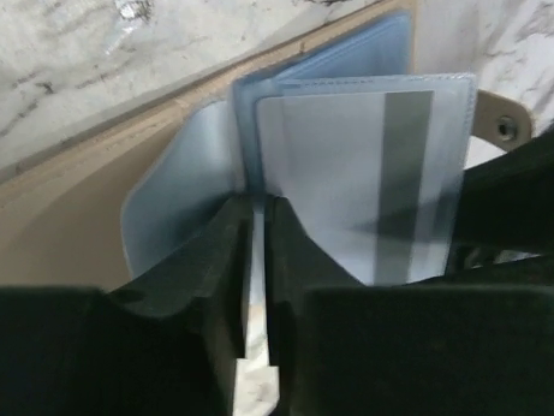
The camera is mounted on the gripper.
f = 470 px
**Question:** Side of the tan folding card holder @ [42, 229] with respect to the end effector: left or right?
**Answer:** Left

